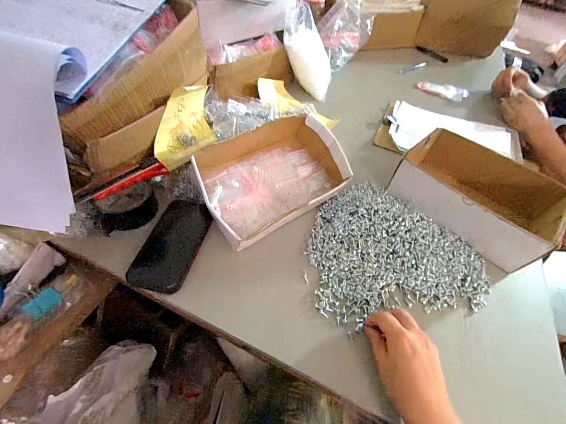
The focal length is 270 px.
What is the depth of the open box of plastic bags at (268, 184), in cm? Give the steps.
Edges: (207, 209), (334, 135)
Actual span ~ 25.7 cm
Apparent span = sqrt((334 - 207)**2 + (209 - 135)**2) = 147 px
Distance from the camera = focal length * actual span / apparent span = 270 * 25.7 / 147 = 47.2 cm
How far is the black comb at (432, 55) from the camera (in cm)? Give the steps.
Edges: (415, 46), (448, 61)
Actual span ~ 14.0 cm
Apparent span = sqrt((448 - 415)**2 + (61 - 46)**2) = 36 px
Distance from the camera = focal length * actual span / apparent span = 270 * 14.0 / 36 = 105.0 cm
